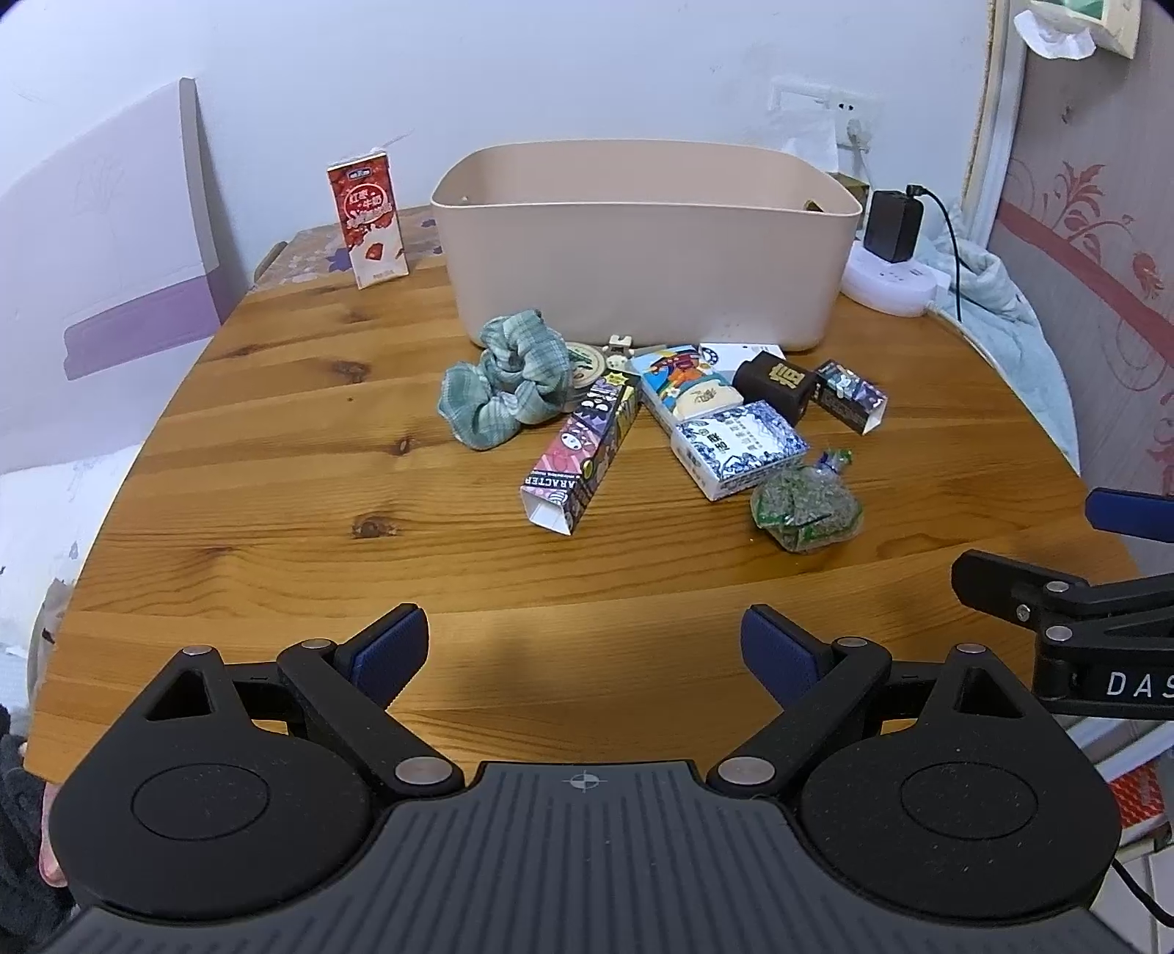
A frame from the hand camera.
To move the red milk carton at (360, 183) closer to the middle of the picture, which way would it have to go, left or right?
right
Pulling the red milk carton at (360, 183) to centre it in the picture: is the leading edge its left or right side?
right
